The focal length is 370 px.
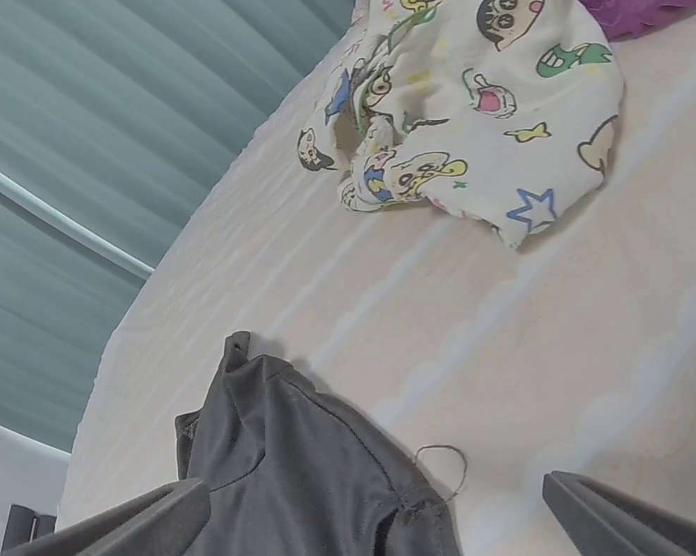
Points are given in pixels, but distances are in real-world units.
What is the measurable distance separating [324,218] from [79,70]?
57.06 inches

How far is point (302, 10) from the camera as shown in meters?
1.250

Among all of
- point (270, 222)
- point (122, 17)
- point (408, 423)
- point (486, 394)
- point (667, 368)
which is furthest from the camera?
point (122, 17)

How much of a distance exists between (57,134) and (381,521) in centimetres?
172.4

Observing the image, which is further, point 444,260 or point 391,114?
point 391,114

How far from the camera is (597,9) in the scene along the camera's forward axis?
0.196m

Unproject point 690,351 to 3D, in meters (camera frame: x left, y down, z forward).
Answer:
(-0.121, 0.024, 0.097)

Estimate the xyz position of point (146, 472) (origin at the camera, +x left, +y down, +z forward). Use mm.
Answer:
(258, 242, 394)

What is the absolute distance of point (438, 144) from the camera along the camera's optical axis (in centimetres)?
21.2

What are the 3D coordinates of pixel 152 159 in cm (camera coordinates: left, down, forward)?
(79.3, -48.8, 136.6)

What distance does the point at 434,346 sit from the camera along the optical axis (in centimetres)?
18.6

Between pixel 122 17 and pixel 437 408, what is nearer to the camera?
pixel 437 408

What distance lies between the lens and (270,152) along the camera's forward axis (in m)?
0.763

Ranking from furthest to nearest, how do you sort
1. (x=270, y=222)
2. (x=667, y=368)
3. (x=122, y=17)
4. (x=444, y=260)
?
(x=122, y=17) > (x=270, y=222) > (x=444, y=260) > (x=667, y=368)

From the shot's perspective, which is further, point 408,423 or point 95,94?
point 95,94

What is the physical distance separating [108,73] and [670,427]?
66.79 inches

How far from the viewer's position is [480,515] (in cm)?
12.3

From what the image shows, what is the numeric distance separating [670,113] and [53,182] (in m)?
1.832

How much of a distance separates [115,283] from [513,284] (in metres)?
1.841

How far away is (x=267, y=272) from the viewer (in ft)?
1.332

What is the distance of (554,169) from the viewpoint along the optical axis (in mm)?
150

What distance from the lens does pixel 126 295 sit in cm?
161.9

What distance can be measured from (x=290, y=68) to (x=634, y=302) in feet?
5.001
